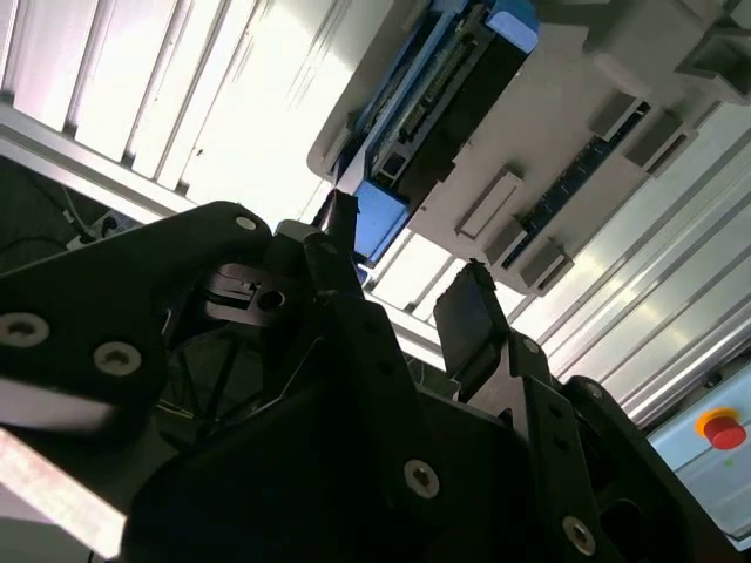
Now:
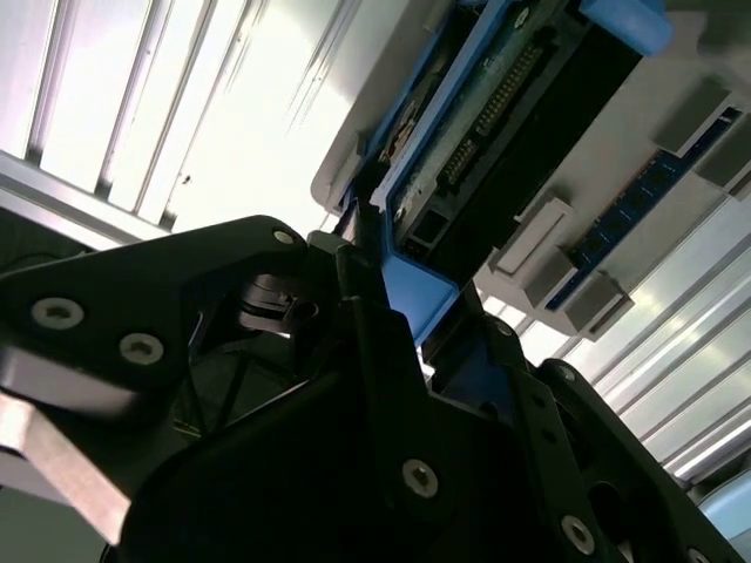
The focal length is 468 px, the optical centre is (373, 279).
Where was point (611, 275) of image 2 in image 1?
[558, 241]
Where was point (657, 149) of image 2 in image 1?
[592, 136]
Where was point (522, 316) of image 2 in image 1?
hidden
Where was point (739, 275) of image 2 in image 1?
[665, 243]
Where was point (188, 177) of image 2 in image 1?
[201, 151]
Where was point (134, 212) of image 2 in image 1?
[154, 179]
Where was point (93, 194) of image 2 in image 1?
[119, 163]
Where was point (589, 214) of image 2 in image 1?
[538, 187]
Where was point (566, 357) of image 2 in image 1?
[523, 315]
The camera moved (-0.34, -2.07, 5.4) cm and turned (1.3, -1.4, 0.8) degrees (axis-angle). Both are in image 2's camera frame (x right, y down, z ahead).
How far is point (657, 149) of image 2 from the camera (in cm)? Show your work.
Same point in image 1: (592, 136)
Lens distortion: small
With the camera's turn undone = (592, 136) rotated by (-1.3, 1.4, -0.8) degrees = (603, 143)
Shift in x = 603 − 657 = -54 px
Pixels from centre = 603 − 373 = 230 px
Depth = (focal length × move right − pixels from centre × move ahead) ÷ shift = (468 × (-0.34) − 230 × 5.4) ÷ (-54) = (-159.12 − 1242) ÷ (-54) = -1401.12 ÷ (-54) = 25.9 cm
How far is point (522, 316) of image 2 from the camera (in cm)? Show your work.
Same point in image 1: hidden, so can't triangulate
Estimated depth ≈ 32.1 cm
